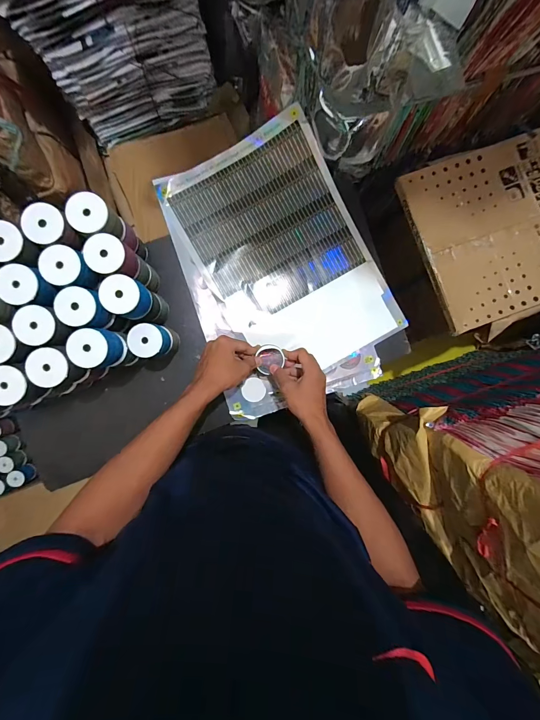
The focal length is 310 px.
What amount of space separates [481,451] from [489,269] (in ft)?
1.17

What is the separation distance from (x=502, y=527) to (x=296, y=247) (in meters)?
0.59

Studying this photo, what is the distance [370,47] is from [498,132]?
0.51 meters

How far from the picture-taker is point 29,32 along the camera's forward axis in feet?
2.08

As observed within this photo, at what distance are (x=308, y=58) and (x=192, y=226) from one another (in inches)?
13.27

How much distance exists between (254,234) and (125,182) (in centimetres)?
51.8

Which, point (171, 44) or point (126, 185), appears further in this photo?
point (126, 185)

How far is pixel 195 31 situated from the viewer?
0.72 metres

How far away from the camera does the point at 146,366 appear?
63.9cm

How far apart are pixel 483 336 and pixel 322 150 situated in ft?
1.75

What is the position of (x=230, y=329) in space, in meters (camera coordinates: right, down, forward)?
(-0.082, -0.062, 0.646)

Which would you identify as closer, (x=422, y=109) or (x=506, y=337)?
(x=422, y=109)

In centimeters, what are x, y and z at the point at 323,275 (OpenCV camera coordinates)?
(11.2, -17.5, 65.4)

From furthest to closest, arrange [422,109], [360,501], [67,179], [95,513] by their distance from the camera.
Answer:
1. [67,179]
2. [422,109]
3. [360,501]
4. [95,513]

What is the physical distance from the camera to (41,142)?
0.94 meters

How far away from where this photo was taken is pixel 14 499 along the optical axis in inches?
43.93

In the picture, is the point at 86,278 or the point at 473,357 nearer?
the point at 86,278

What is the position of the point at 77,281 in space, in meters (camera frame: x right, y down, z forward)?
(-0.271, -0.111, 0.442)

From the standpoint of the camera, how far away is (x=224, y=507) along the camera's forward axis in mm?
333

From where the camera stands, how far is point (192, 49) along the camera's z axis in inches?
29.92

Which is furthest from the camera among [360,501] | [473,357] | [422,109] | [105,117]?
[473,357]

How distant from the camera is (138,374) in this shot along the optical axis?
2.093 ft

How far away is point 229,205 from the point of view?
63.7 centimetres
